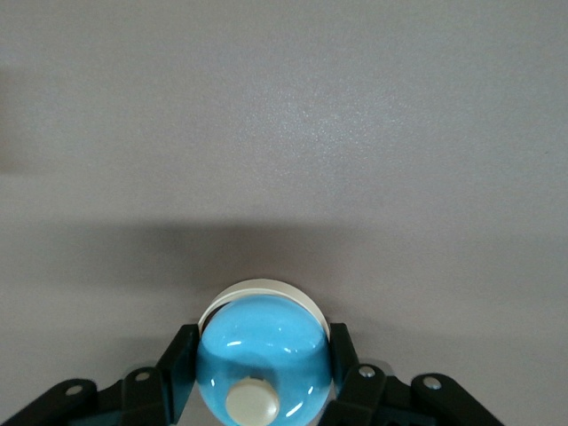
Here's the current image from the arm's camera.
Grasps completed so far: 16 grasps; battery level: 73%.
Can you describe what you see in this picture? Two black gripper fingers are on either side of a shiny, rounded blue object with a white knob and a white rim, against a plain grey surface.
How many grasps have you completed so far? 16 grasps
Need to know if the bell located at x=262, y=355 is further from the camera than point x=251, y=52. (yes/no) No.
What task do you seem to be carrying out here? Gripping a rounded object
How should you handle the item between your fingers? Grip it gently but firmly from both sides
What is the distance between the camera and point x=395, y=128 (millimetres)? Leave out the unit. 156
